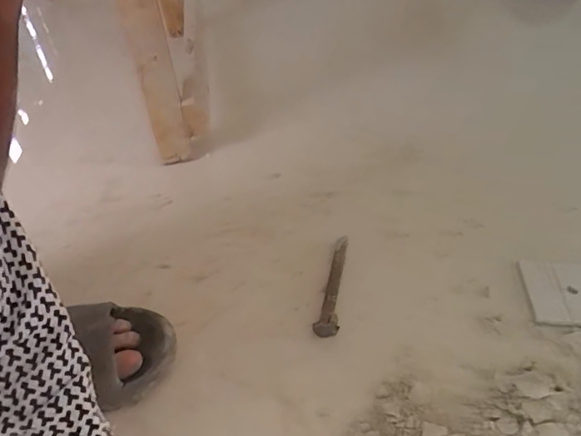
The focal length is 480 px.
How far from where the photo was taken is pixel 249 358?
551 mm

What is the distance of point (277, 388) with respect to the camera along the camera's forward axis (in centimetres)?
52.2

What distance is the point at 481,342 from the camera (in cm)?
56.5

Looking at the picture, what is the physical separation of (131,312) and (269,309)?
16.4 centimetres

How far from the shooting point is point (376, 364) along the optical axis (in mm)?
537

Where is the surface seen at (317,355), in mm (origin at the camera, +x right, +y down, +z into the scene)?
(31, 158, 552)

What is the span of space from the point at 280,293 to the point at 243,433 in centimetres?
18.2

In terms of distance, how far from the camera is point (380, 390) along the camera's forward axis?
0.508 metres

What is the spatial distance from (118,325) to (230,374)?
0.139 metres

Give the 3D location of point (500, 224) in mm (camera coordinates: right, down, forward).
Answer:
(314, 9, 725)

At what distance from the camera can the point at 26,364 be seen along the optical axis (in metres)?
0.258

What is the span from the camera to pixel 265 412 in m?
0.500

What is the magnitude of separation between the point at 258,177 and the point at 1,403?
61.4cm

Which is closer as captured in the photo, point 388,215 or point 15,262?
point 15,262

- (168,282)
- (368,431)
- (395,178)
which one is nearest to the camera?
(368,431)

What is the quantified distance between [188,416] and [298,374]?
12.5 cm

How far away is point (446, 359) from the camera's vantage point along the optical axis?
543 millimetres

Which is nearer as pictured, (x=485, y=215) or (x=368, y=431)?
(x=368, y=431)

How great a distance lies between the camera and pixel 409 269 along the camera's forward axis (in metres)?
0.657

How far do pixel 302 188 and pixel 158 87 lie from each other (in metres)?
0.289

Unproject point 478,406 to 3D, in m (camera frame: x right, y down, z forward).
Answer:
(0.193, 0.194, 0.499)

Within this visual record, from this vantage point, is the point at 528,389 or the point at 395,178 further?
the point at 395,178

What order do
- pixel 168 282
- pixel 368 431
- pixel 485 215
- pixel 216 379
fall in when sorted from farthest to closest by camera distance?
1. pixel 485 215
2. pixel 168 282
3. pixel 216 379
4. pixel 368 431
